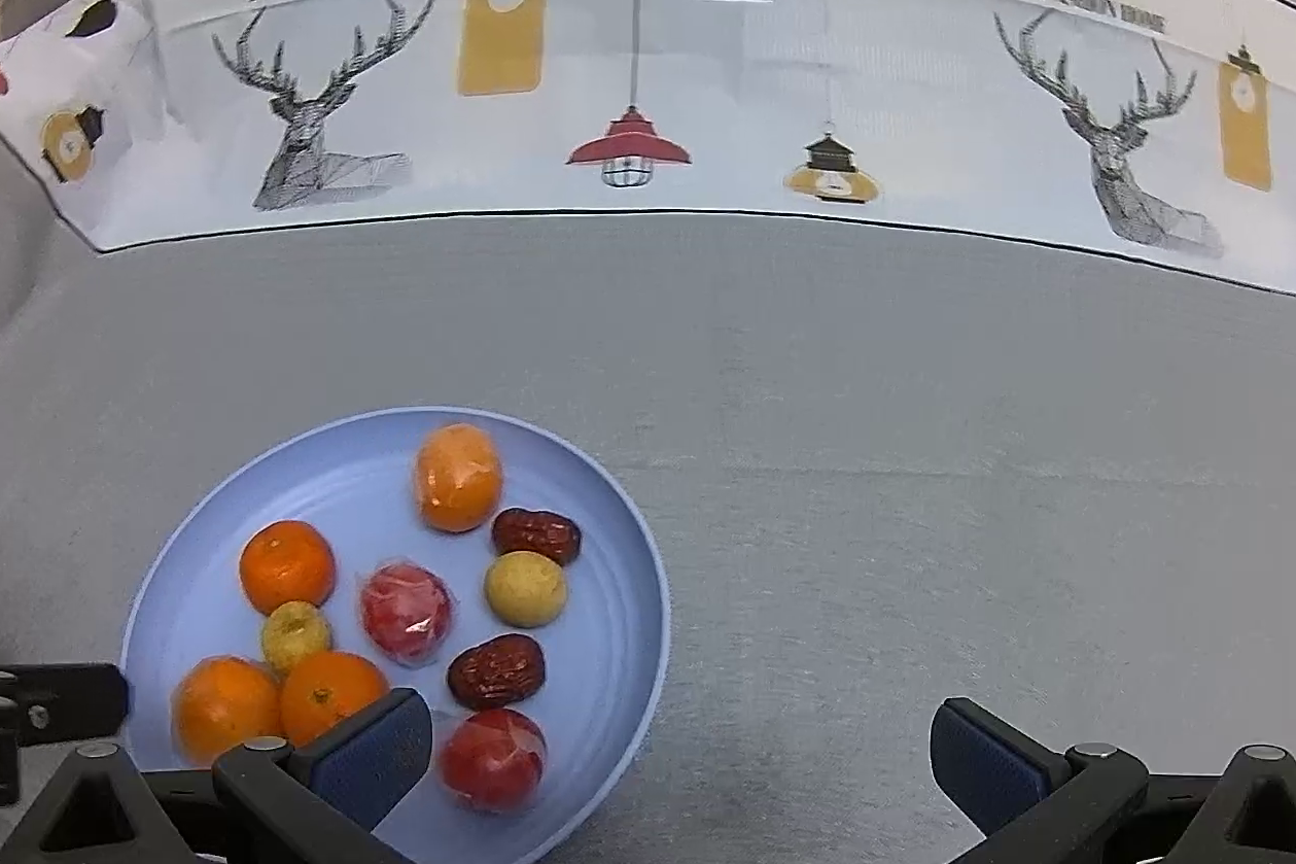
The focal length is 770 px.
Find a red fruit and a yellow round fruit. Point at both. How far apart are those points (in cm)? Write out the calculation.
Red fruit: pixel (406, 608), depth: about 23.9 cm
Yellow round fruit: pixel (525, 589), depth: about 25.1 cm
Difference in the image plane: about 3.8 cm
Depth difference = 25.1 - 23.9 = 1.2 cm
Total distance = sqrt(difference in the image plane^2 + depth difference^2) = sqrt(3.8^2 + 1.2^2) = 4.0 cm
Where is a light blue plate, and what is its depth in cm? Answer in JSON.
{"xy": [342, 477], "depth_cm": 29.4}
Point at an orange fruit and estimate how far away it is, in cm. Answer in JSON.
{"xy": [285, 565], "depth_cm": 24.6}
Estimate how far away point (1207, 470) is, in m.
0.326
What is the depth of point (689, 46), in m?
0.470
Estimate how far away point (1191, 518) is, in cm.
30.5
